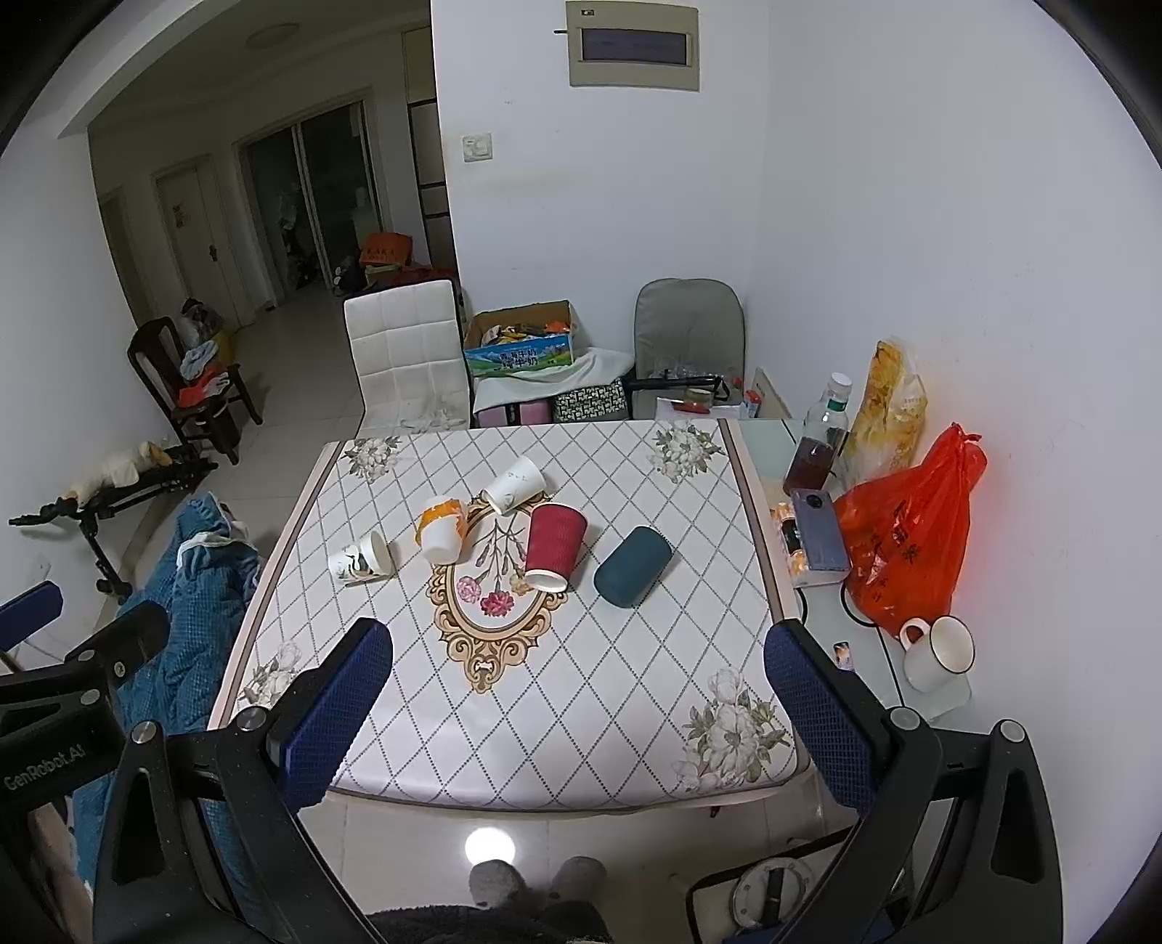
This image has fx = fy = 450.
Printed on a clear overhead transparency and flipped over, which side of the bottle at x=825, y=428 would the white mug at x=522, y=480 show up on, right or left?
Right.
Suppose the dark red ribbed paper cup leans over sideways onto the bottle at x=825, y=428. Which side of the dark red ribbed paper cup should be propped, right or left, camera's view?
Right.
